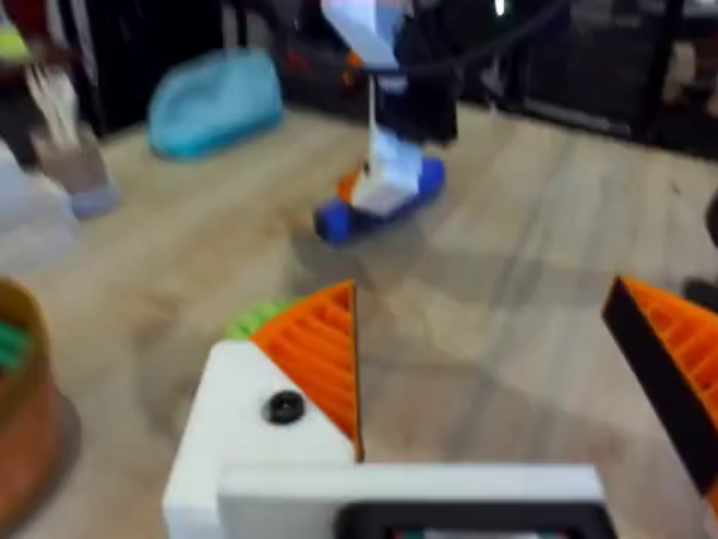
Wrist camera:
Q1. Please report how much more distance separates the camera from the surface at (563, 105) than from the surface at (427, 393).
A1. 52.6 inches

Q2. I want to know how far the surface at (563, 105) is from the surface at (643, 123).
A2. 9.5 inches

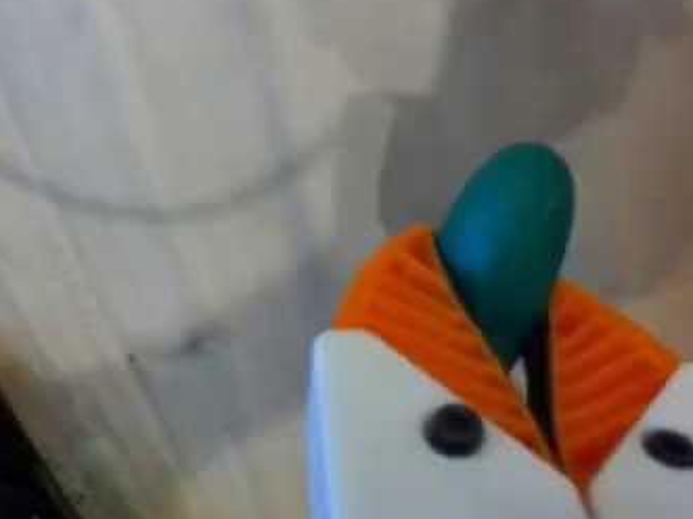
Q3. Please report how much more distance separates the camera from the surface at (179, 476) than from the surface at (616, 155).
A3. 3.4 inches

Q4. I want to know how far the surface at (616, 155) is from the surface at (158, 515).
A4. 9.6 inches

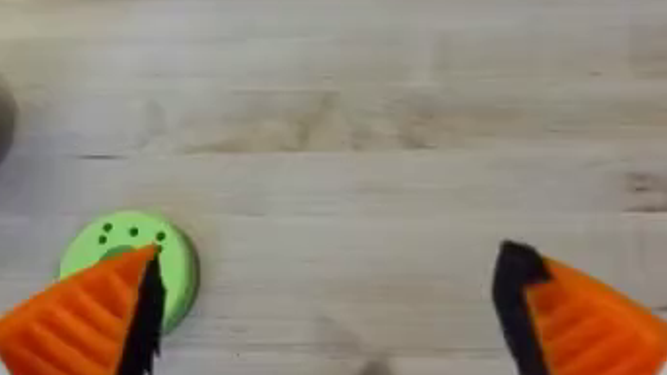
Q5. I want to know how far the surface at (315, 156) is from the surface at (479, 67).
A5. 5.0 inches

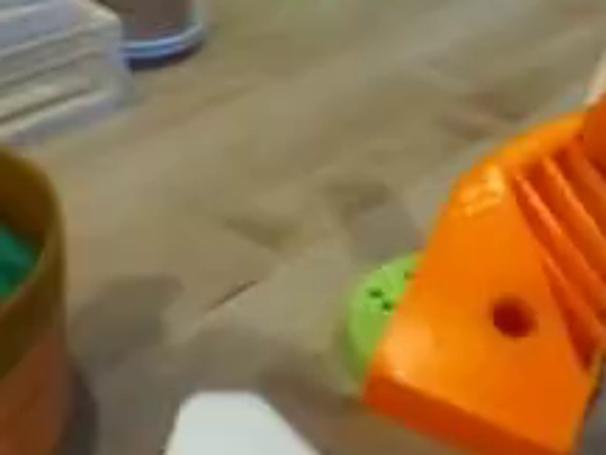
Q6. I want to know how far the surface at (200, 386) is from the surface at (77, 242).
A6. 4.4 inches

